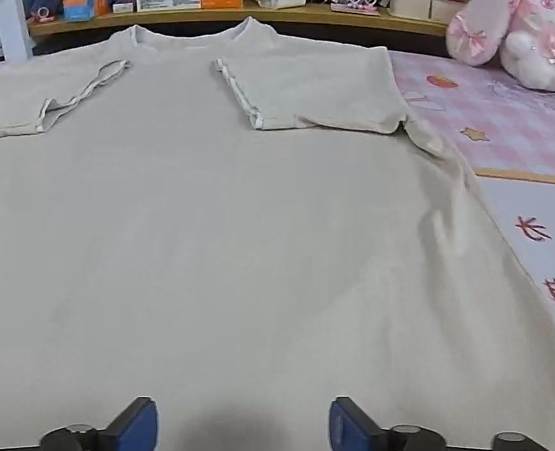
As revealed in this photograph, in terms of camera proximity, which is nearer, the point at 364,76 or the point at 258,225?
the point at 258,225

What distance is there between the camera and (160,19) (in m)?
0.59

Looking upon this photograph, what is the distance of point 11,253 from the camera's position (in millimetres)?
250

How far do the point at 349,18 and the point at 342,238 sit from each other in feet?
1.45

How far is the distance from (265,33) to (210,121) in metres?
0.24

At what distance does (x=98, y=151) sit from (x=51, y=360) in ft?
0.65

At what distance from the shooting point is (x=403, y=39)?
618 millimetres

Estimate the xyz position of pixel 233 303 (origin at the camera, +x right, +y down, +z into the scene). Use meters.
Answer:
(-0.021, 0.037, 0.225)

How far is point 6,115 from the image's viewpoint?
40.5cm

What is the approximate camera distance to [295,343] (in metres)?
0.21

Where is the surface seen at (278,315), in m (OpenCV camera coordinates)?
(0.000, 0.042, 0.220)

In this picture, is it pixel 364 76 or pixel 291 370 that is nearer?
pixel 291 370

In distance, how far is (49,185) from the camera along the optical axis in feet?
1.01

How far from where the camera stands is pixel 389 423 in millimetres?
175

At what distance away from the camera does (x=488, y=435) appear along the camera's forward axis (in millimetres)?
169

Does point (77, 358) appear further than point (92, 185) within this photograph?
No

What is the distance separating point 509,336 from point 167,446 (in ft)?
0.55
